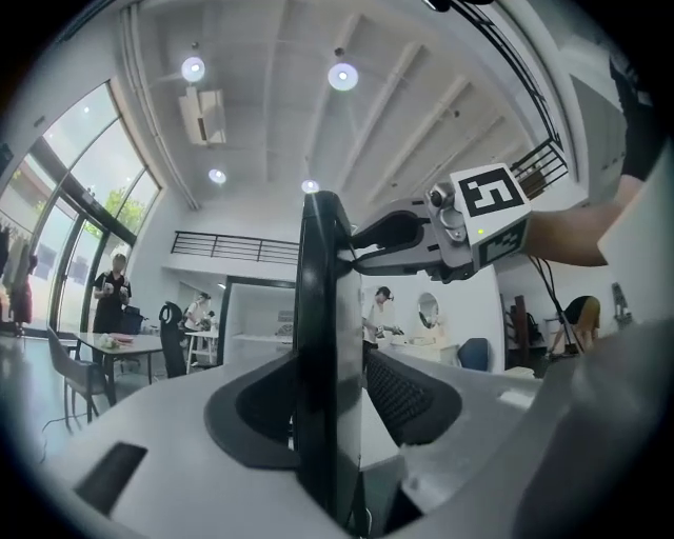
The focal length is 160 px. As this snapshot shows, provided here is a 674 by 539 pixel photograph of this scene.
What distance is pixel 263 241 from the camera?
4.97 metres

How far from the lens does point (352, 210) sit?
21.149 feet

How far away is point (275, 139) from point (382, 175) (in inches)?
155.23

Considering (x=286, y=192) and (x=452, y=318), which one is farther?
(x=286, y=192)

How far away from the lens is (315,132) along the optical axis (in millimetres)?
3730

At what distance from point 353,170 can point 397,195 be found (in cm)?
219.1

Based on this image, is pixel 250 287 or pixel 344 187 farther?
pixel 344 187

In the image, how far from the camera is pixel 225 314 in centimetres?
40.3

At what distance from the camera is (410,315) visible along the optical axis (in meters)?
2.54

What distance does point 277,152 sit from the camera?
433.7cm

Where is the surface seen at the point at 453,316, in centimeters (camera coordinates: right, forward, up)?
(161.2, 186.1, -62.5)

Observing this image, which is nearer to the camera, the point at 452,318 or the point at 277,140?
the point at 452,318

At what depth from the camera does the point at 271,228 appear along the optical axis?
5.18m

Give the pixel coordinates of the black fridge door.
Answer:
(317,273)

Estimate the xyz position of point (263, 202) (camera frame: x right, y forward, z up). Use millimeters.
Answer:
(-2663, 5332, 2529)

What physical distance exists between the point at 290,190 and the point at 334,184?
5.792 feet

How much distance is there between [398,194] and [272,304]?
7.00 m

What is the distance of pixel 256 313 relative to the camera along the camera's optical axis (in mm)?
582
